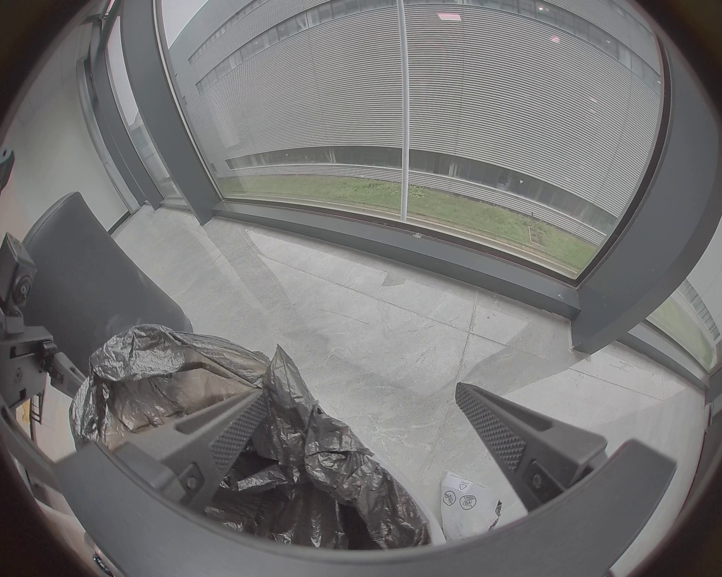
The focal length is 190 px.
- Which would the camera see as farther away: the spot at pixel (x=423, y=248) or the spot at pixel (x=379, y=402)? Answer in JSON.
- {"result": "spot at pixel (x=423, y=248)"}
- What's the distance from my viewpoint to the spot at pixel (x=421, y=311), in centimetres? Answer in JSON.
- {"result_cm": 41}
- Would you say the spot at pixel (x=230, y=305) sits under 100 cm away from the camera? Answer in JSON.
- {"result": true}
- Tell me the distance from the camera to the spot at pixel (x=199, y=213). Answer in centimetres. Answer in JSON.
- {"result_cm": 69}
